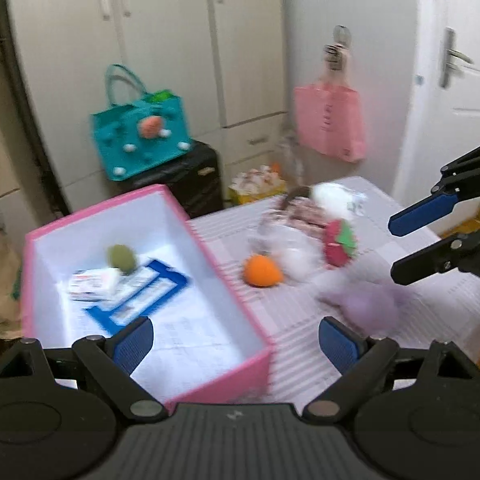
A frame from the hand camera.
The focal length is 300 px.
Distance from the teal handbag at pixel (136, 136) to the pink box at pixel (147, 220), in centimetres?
Looks like 54.4 centimetres.

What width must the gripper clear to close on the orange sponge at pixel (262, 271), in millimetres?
48 millimetres

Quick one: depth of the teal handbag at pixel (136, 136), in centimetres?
84.0 centimetres or so.

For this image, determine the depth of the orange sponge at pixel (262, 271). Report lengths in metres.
It's roughly 0.387 metres from the lens.

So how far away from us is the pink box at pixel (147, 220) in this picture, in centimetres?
42.2 centimetres or so.

